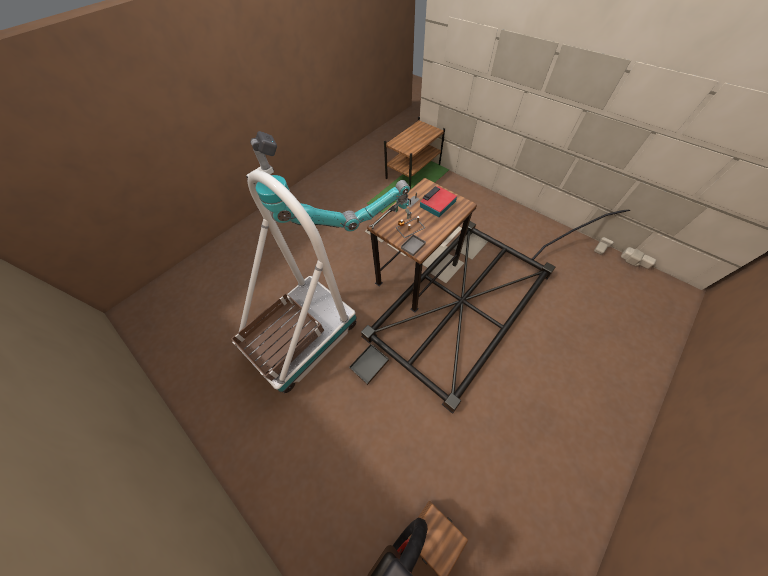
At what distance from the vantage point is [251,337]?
2.278m

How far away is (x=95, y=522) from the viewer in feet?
3.563

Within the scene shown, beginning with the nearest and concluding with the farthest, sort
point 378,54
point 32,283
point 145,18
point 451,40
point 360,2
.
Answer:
1. point 145,18
2. point 32,283
3. point 451,40
4. point 360,2
5. point 378,54

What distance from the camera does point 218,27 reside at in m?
2.234

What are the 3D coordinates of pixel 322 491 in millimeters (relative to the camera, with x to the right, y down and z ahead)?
(-410, 1357, 1950)

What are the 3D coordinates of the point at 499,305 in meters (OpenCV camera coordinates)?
(1.033, 0.157, 2.617)

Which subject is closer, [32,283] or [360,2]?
[32,283]

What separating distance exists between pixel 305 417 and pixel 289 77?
10.186ft

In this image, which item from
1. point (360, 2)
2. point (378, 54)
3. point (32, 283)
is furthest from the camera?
point (378, 54)

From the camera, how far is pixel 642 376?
88.49 inches

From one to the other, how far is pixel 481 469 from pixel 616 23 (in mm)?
3068

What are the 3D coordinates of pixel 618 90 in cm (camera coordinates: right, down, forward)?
(169.0, -142.3, 210.8)

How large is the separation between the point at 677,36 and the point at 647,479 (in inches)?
106.73

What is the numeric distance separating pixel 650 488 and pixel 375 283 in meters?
2.324

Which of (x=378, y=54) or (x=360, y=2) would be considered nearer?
(x=360, y=2)

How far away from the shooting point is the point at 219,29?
224.5 cm

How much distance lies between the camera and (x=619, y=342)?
7.855 feet

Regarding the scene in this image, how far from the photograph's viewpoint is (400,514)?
1.869 meters

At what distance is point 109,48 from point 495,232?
3.306 meters

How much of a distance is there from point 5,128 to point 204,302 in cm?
159.4

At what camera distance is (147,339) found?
258.9 centimetres

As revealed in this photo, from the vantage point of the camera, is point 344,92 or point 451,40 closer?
point 451,40

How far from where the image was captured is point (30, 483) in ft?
3.318
